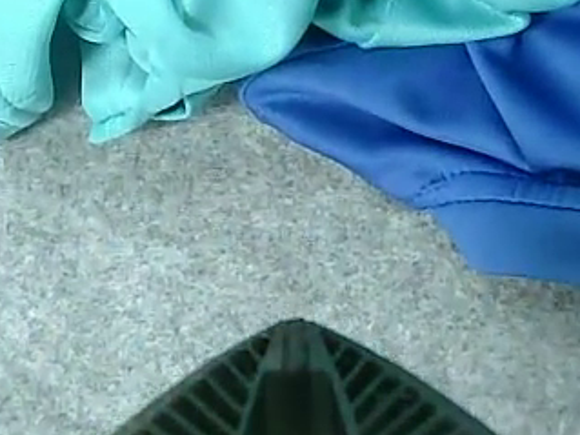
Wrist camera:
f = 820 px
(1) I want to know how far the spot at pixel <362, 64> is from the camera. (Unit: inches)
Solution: 8.3 in.
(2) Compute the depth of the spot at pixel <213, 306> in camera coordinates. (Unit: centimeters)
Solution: 23.9 cm.
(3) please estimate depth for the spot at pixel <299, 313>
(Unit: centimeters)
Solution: 23.1 cm.
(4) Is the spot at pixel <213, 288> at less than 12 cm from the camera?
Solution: No.
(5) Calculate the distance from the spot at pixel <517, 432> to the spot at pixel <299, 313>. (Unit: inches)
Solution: 2.6 in.
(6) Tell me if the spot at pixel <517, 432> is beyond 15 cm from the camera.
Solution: Yes.
